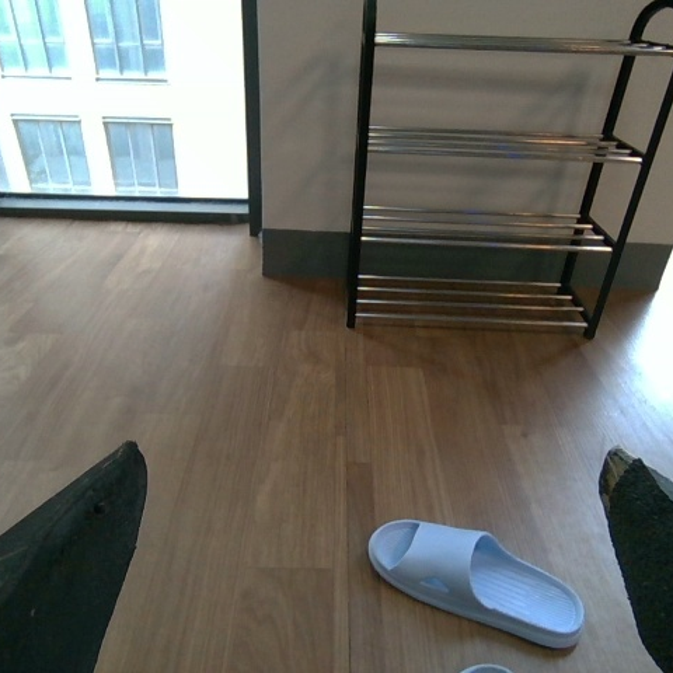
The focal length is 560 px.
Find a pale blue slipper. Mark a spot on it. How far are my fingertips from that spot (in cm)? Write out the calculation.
Where the fingertips would meet: at (365, 462), depth ≈ 10.2 cm
Pale blue slipper: at (460, 571), depth ≈ 58.7 cm
Forward = object depth − fingertip depth = 58.7 − 10.2 = 48.5 cm
Right of the fingertips ≈ 14.3 cm
Down from the fingertips ≈ 21.8 cm
Straight-line distance = √(forward² + right² + down²) = √(48.5² + 14.3² + 21.8²) = 55.1 cm
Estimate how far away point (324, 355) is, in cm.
105.0
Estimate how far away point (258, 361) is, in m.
1.03
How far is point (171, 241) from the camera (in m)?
1.55
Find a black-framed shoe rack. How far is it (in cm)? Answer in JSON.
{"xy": [547, 302], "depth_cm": 120.7}
